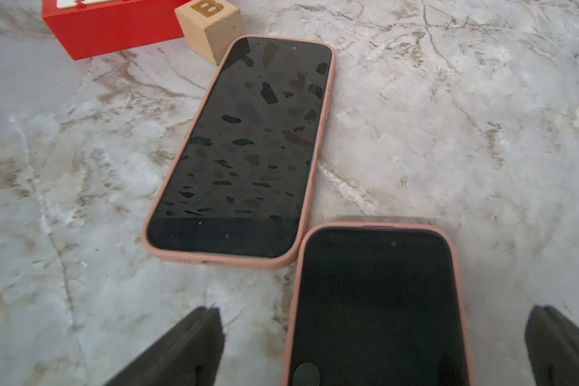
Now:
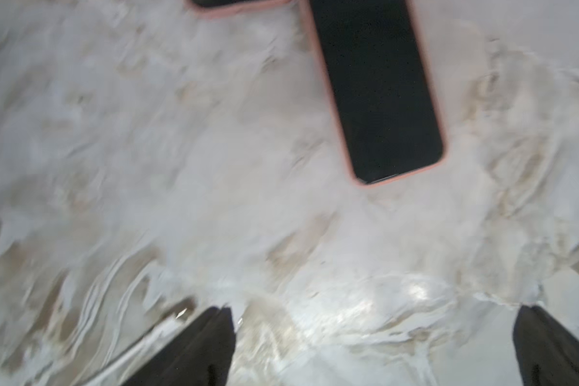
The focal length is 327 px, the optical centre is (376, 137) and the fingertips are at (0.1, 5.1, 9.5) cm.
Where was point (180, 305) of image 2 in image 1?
out of view
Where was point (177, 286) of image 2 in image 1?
out of view
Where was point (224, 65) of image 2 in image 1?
[137, 340]
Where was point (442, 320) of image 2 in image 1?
out of view
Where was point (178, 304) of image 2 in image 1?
out of view
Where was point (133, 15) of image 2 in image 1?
[78, 226]
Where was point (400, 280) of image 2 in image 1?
out of view
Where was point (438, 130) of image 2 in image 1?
out of view
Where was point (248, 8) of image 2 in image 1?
[220, 261]
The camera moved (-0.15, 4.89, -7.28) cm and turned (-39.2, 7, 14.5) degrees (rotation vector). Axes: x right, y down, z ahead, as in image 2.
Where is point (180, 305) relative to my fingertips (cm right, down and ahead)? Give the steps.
In image 1: out of view, so can't triangulate
Depth by eye ≈ 21.7 cm
Right of the camera ≈ -13.1 cm
Down from the camera ≈ 10.5 cm
Offset = (right, down, depth) − fingertips = (-13.1, 10.5, 21.7) − (0.1, 5.1, 9.5) = (-13.2, 5.4, 12.2) cm
Between the fingers? no
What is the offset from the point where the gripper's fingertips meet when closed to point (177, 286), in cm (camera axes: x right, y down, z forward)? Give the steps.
In image 1: out of view, so can't triangulate
Depth by eye ≈ 21.7 cm
Right of the camera ≈ -13.3 cm
Down from the camera ≈ 9.3 cm
Offset = (right, down, depth) − fingertips = (-13.3, 9.3, 21.7) − (0.1, 5.1, 9.5) = (-13.4, 4.2, 12.2) cm
Between the fingers? no
